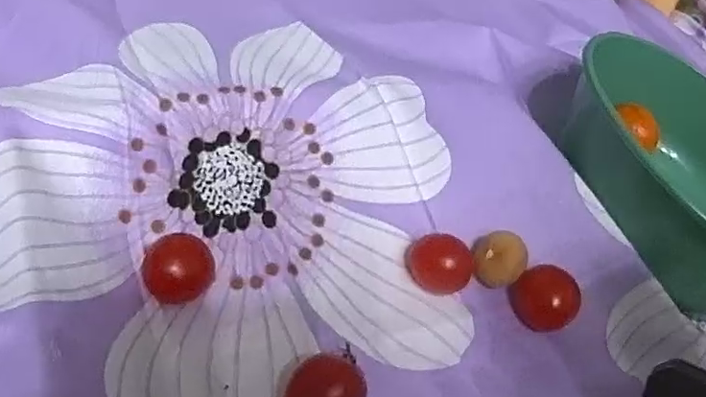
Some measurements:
Is the red tomato @ 176,265 too big across to fit between gripper fingers set to 0.01m? (yes/no) -> Yes.
To place the red tomato @ 176,265 at the horizontal centre of the image, should we move it left or right? -> right
